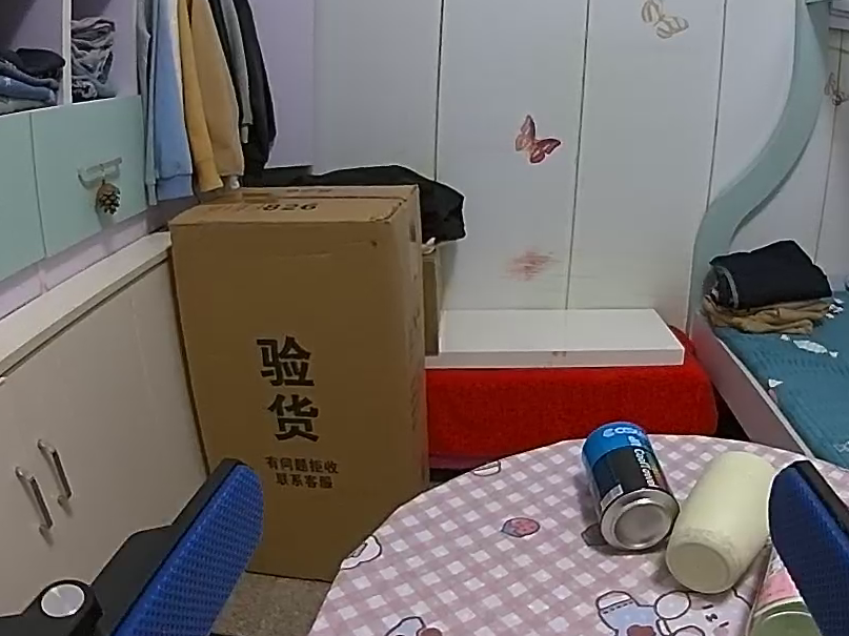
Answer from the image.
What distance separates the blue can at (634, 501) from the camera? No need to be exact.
48 centimetres
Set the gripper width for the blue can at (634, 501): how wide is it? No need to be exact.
6 centimetres
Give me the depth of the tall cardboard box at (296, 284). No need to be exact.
109 centimetres
